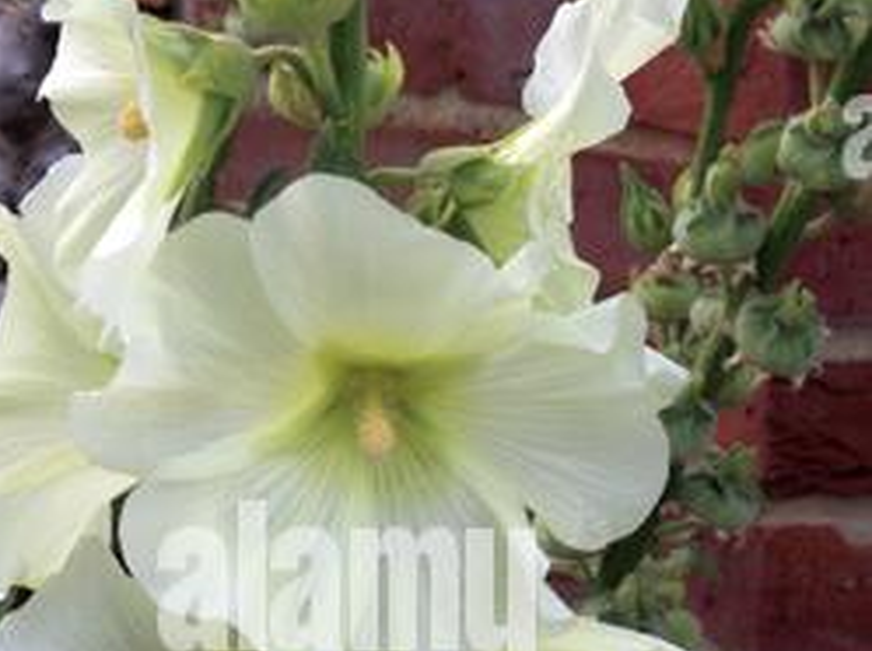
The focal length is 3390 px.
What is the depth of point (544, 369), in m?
0.555
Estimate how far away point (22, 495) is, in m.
0.600
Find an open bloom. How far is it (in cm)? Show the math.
Location: (365, 407)
Edge pixels: (85, 400), (667, 442)
Size in the image = sqrt((667 - 85)^2 + (442 - 400)^2) = 584 px
Actual size ≈ 9.5 cm
Depth = focal length * actual size / size in the image = 3390 * 9.5 / 584 = 55.1 cm
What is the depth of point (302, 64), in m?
0.580
